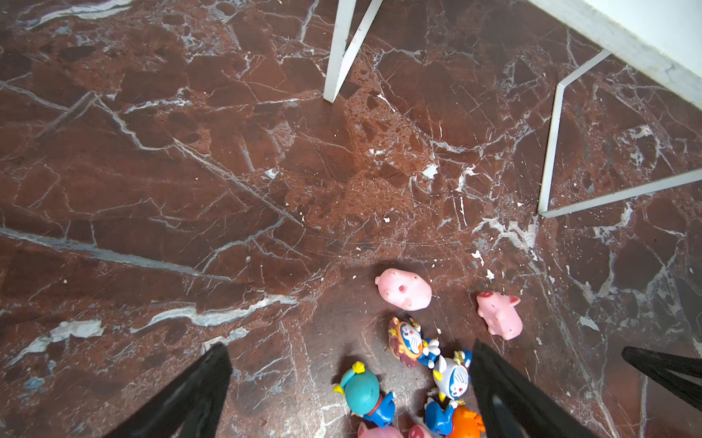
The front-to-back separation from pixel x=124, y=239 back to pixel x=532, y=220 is 9.2 cm.
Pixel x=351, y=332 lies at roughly 22.5 cm from the camera.
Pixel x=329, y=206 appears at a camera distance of 24.7 cm.
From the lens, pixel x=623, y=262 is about 31.3 cm away.
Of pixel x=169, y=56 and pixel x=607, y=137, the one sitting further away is pixel x=607, y=137.
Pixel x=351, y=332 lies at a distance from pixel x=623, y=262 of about 36.1 cm.
